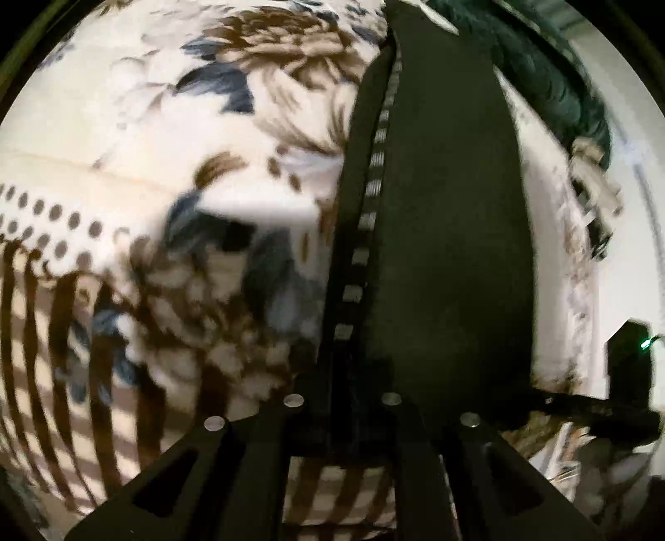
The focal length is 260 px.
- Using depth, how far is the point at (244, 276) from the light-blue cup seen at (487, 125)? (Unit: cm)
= not in the image
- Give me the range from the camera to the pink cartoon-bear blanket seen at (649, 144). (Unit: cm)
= not visible
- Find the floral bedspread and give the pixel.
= (166, 124)
